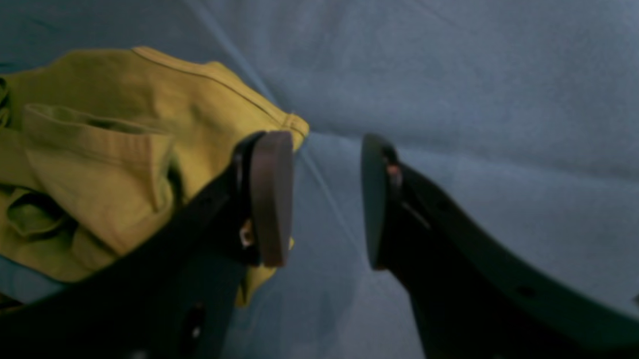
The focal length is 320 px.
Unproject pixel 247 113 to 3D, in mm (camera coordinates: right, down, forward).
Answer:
(-47, -43, 205)

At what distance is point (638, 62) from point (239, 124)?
0.842 feet

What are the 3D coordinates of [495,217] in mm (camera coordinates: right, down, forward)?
(109, 23, 193)

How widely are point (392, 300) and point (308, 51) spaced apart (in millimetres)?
180

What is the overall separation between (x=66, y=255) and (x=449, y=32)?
1.044 ft

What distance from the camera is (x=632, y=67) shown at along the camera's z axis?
0.193 meters

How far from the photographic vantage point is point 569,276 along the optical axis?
0.598 ft

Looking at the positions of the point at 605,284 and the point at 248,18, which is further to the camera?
the point at 248,18

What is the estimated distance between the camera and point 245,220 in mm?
90

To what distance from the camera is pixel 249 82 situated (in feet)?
0.769

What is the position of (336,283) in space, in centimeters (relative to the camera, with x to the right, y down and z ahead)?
(1.1, 6.6, 20.1)

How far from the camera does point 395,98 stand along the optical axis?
8.43 inches

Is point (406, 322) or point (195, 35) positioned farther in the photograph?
point (195, 35)

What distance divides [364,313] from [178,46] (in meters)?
0.242

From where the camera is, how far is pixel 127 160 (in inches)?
7.47

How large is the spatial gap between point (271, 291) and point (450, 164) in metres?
0.142

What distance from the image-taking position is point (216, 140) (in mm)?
202

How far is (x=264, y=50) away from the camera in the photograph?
23.6cm

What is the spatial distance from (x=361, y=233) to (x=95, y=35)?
27.6 centimetres

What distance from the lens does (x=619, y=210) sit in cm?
18.3

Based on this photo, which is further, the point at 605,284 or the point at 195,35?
the point at 195,35
